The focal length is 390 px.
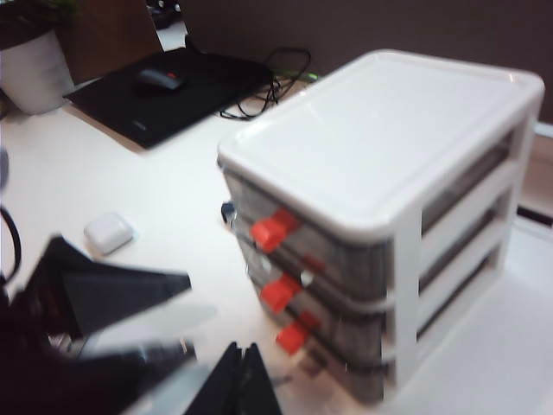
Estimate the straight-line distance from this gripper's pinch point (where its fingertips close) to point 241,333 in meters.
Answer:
0.248

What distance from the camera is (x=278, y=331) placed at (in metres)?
0.326

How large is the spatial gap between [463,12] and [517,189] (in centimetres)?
25.7

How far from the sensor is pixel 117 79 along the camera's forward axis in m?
0.818

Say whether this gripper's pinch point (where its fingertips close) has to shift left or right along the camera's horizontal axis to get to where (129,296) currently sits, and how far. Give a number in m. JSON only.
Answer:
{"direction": "left", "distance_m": 0.081}

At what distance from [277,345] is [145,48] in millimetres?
860

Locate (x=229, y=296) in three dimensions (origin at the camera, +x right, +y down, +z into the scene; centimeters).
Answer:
(-4.8, 8.3, 36.5)

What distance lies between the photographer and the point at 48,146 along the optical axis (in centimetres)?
68.9

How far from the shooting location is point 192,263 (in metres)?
0.407

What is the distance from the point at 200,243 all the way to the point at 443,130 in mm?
285

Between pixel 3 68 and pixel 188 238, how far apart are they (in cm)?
60.8

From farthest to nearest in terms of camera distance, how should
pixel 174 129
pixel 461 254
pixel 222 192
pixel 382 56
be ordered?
pixel 174 129 > pixel 222 192 > pixel 382 56 > pixel 461 254

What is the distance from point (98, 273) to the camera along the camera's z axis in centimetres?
22.7

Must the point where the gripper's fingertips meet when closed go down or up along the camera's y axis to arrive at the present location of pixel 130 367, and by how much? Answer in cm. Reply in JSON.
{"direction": "down", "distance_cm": 3.7}

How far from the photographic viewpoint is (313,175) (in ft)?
0.698

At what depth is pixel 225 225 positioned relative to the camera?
44.2 cm

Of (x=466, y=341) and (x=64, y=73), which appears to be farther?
(x=64, y=73)

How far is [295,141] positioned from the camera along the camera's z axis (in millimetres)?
242

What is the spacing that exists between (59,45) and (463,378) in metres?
0.918

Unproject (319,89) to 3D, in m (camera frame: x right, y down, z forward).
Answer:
(0.028, -0.087, 0.293)

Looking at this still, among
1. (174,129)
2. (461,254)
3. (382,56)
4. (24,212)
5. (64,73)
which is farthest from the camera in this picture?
(64,73)

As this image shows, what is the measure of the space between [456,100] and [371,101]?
0.052 meters

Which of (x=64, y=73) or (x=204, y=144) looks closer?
(x=204, y=144)

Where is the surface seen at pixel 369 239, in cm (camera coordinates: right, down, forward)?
(3.9, 1.5, 17.6)

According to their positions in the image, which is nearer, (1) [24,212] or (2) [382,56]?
(2) [382,56]

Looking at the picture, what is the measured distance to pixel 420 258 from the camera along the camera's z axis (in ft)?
0.692

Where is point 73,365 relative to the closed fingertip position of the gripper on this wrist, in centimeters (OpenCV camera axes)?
(-8.1, 3.2, 7.5)
